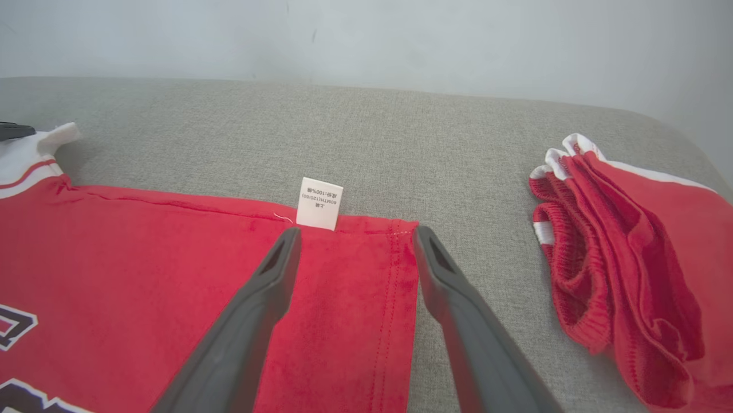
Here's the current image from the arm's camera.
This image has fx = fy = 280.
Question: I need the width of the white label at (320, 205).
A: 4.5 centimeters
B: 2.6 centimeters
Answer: B

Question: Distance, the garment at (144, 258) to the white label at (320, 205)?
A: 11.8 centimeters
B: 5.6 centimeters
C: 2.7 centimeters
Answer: A

